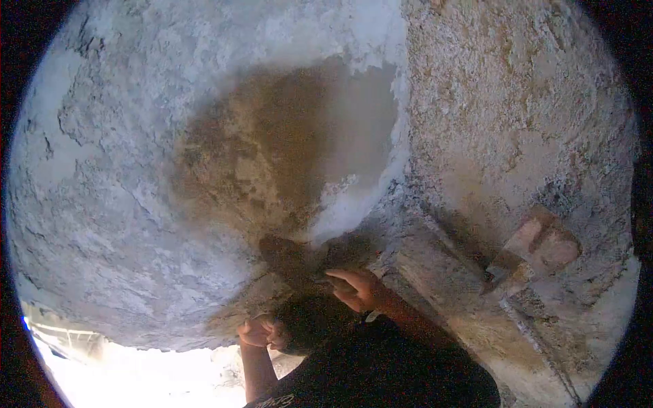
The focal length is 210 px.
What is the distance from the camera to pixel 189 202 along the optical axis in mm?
208

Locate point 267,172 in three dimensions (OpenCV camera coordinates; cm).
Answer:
(-7.7, -4.6, 26.2)

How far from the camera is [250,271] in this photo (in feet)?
1.217

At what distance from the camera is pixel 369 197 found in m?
0.523

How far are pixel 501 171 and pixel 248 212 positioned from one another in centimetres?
41.2

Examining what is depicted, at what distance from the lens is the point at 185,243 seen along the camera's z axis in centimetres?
23.2

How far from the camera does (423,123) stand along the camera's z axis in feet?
1.146

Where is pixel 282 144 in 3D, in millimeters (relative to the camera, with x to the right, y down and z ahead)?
(-54, -79, 250)

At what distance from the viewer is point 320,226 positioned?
17.80 inches

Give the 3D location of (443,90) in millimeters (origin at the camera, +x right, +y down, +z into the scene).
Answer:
(189, -190, 259)

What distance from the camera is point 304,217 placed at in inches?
15.09

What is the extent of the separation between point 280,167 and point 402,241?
0.816 meters

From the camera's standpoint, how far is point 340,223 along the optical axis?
50.5 centimetres

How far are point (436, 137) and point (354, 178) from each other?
0.183m

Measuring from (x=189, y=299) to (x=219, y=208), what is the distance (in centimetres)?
20.0

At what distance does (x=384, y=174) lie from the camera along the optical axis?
1.560 ft
